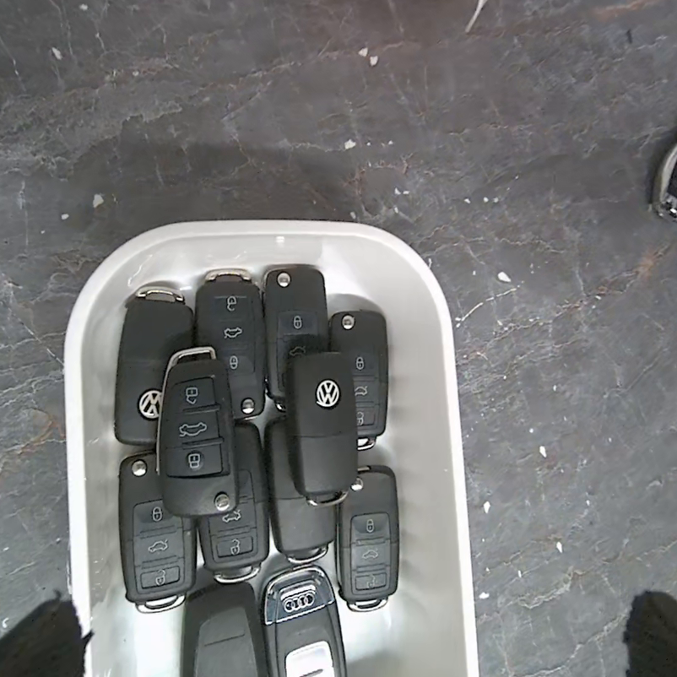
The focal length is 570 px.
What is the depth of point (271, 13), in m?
0.314
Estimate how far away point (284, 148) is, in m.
0.312
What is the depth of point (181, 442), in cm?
24.9
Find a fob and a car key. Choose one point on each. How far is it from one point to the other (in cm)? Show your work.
Fob: pixel (301, 609), depth ~ 28.1 cm
Car key: pixel (229, 300), depth ~ 27.8 cm
Gap across the image ~ 14.8 cm
Depth gap = 28.1 - 27.8 = 0.3 cm
Straight-line distance = sqrt(gap across the image**2 + depth gap**2) = sqrt(14.8**2 + 0.3**2) = 14.8 cm
